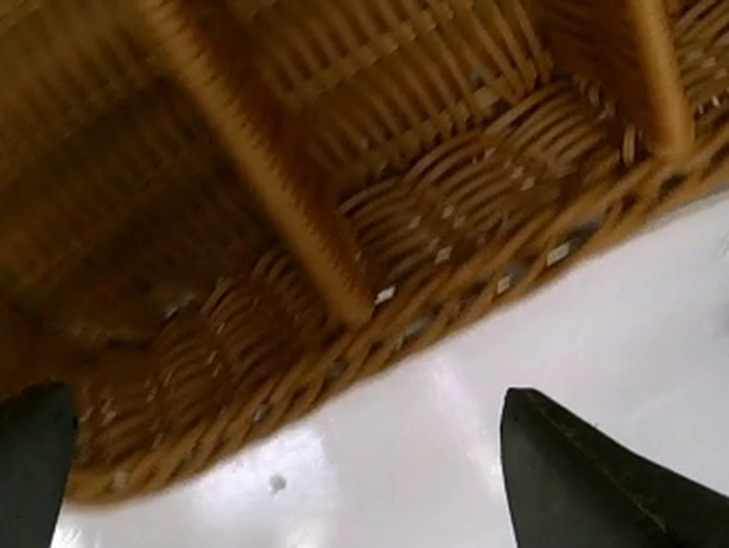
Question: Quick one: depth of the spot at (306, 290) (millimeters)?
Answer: 232 millimeters.

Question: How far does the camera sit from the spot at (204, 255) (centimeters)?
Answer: 24.7 centimeters.

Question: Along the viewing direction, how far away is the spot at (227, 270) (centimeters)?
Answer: 25.3 centimeters.

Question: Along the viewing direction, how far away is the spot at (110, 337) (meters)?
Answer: 0.249 meters.

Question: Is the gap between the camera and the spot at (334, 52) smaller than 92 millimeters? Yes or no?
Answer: No.

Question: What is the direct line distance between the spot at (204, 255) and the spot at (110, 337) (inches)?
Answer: 1.5 inches.

